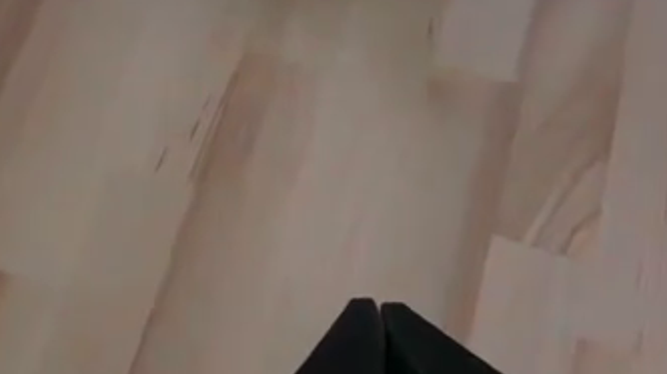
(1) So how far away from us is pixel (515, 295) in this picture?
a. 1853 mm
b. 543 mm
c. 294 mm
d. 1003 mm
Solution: c
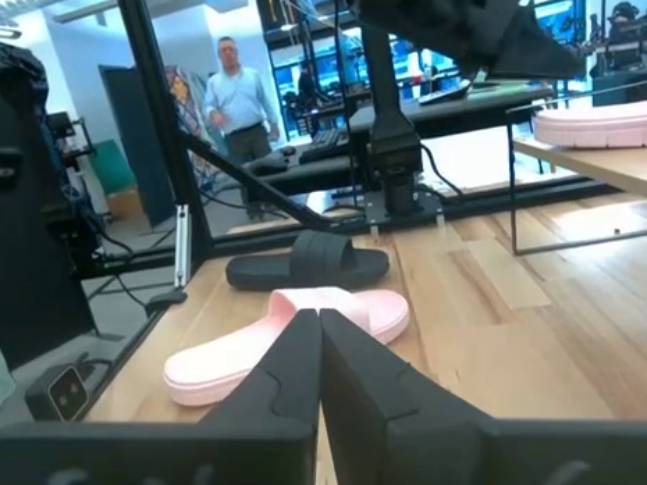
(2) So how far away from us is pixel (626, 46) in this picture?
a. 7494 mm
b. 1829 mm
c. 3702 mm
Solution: c
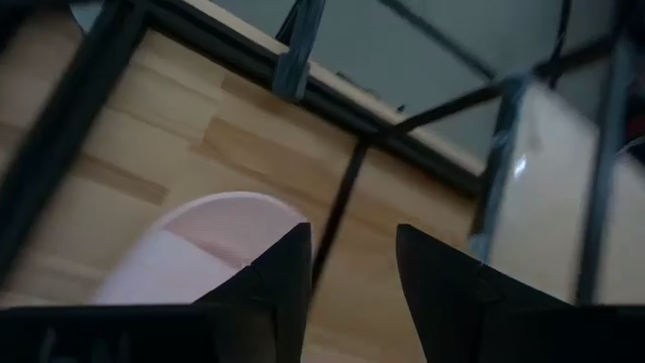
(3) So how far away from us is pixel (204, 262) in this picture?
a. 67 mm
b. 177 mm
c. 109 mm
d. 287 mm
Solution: b
